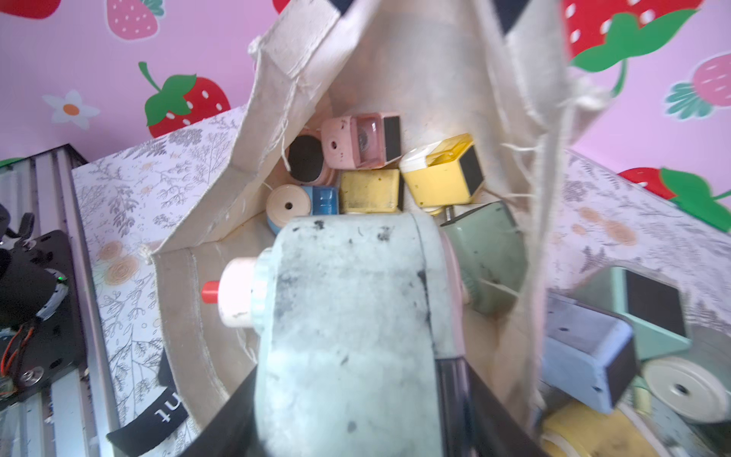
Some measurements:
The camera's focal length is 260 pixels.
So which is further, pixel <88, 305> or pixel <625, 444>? pixel <88, 305>
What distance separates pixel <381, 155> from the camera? around 11.3 in
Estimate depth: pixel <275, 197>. around 11.4 in
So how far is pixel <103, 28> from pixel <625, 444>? around 31.1 in
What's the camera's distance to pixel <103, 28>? around 16.1 in
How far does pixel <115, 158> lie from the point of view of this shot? around 17.6 in
